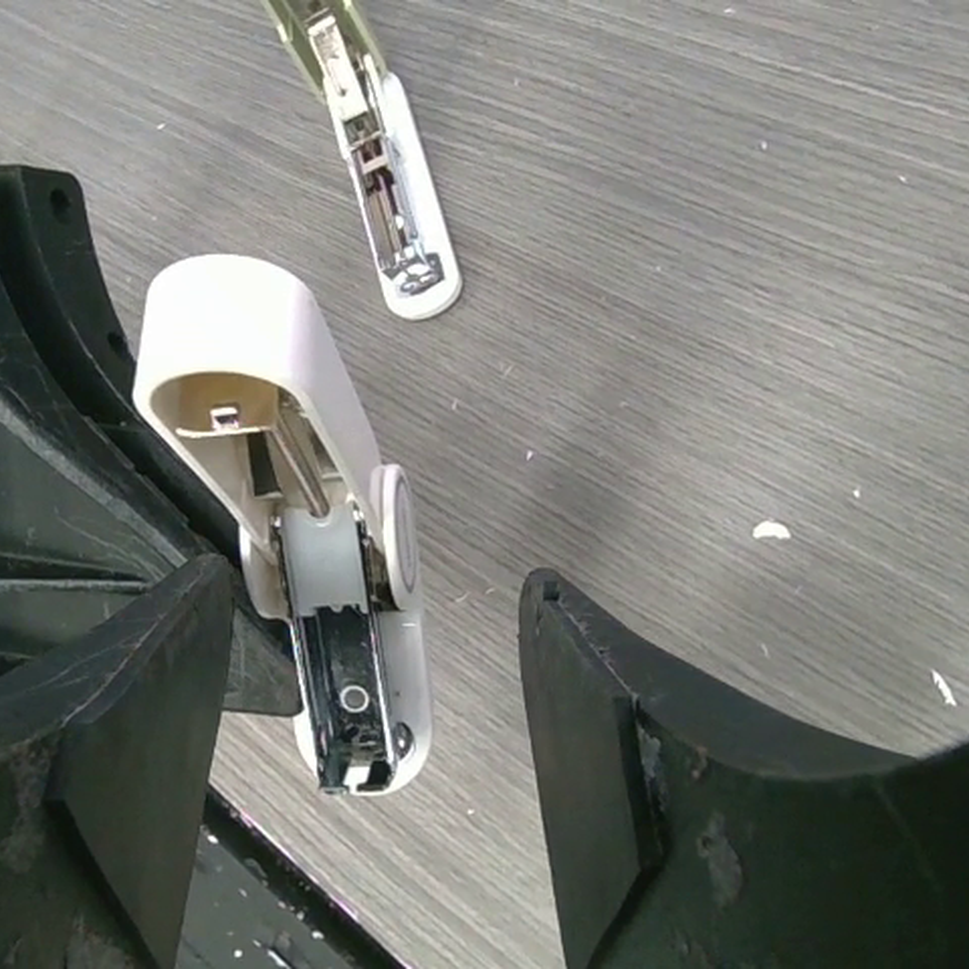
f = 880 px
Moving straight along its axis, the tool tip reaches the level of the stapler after 0.21m.
